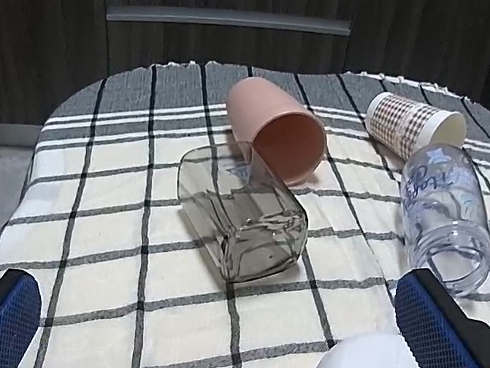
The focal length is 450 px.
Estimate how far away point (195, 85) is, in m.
0.563
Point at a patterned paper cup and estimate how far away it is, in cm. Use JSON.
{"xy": [407, 124], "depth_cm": 41.3}
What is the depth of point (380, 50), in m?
1.061
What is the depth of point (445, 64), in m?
1.069
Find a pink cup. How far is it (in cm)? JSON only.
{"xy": [269, 118], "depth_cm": 36.6}
